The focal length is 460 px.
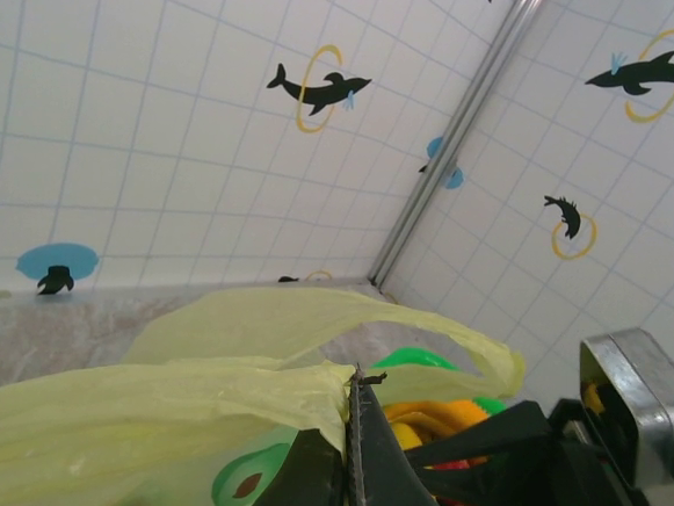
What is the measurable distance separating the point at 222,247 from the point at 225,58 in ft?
0.950

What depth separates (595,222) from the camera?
28.88 inches

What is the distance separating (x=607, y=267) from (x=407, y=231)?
0.378m

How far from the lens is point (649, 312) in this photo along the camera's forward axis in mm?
682

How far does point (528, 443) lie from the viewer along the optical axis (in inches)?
7.99

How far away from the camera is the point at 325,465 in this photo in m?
0.062

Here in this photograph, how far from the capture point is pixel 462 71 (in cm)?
82.0

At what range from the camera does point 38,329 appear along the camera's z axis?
506 mm

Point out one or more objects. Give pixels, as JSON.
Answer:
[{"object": "thin translucent yellow-green plastic bag", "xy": [189, 403]}]

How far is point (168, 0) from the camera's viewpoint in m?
0.476

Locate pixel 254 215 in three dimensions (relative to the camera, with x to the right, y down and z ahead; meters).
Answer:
(-0.131, -0.060, 0.723)

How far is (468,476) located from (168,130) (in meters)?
0.505

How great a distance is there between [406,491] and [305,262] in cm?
81.5

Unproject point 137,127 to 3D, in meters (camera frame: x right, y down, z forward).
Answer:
(-0.236, -0.149, 0.533)

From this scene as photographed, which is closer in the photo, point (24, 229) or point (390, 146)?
point (24, 229)

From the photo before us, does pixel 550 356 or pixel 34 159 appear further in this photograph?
pixel 550 356

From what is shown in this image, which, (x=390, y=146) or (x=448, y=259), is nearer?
(x=390, y=146)

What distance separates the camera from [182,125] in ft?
1.855
